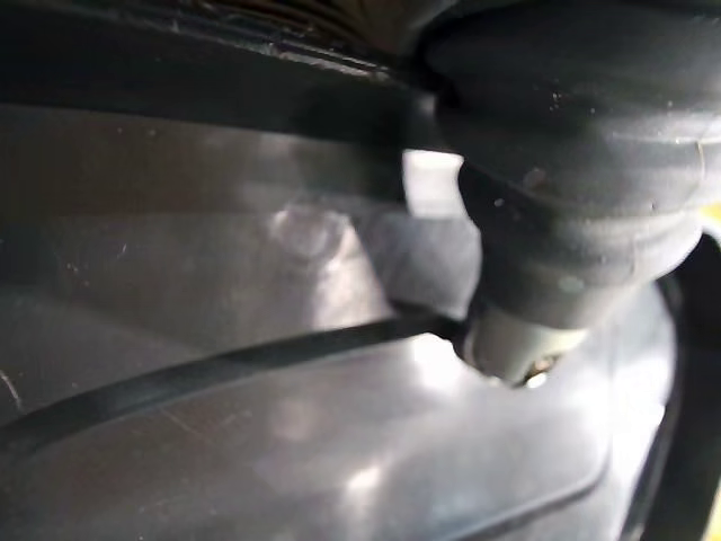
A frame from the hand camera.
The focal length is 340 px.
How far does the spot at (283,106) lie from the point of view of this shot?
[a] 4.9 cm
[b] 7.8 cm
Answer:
[b] 7.8 cm
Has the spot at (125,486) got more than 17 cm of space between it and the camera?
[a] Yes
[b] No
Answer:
[b] No
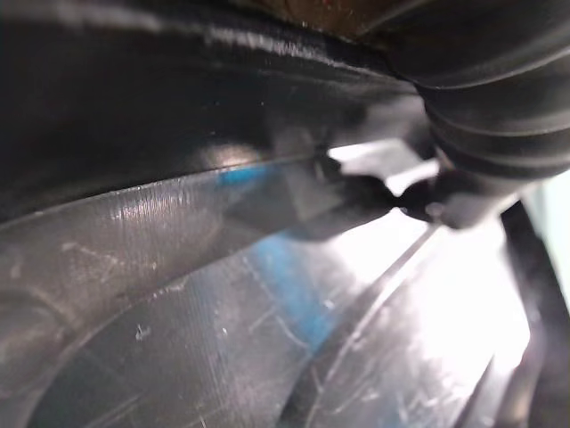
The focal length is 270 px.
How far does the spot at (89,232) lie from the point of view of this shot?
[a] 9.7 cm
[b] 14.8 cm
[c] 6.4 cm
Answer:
[a] 9.7 cm
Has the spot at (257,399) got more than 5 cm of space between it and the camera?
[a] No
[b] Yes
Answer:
[b] Yes
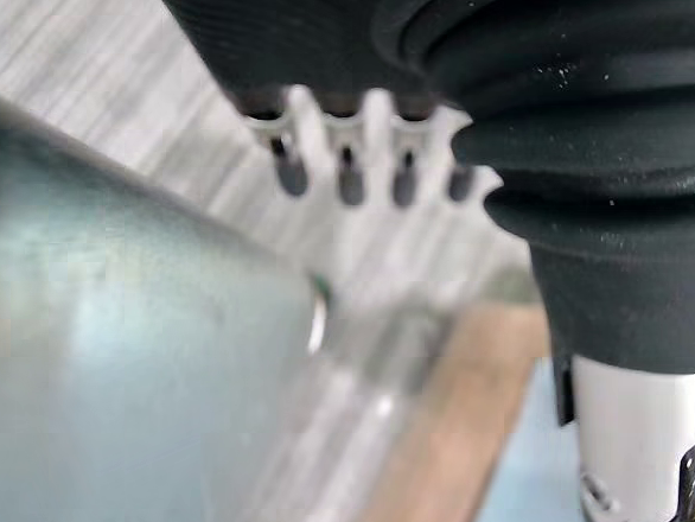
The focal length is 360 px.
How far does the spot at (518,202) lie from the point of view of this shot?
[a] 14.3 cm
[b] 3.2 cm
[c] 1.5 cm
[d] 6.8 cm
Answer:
[d] 6.8 cm
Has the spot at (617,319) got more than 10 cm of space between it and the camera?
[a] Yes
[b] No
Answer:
[b] No
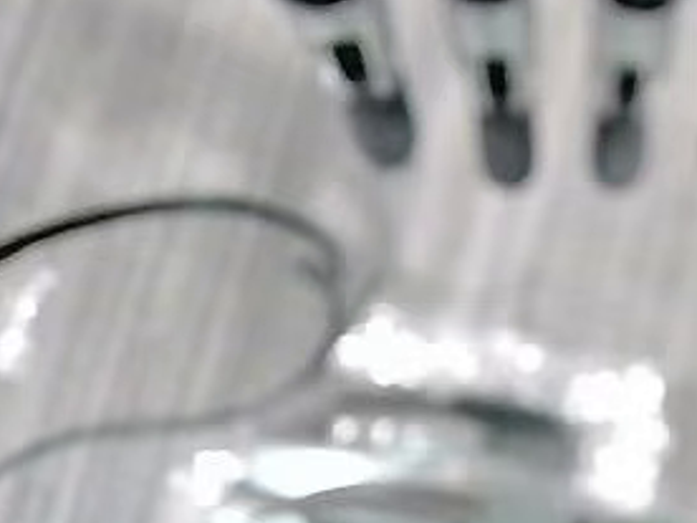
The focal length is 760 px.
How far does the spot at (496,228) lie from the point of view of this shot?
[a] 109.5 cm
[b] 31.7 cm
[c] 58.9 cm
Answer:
[c] 58.9 cm
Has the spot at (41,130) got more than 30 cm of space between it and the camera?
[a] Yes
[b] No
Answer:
[a] Yes
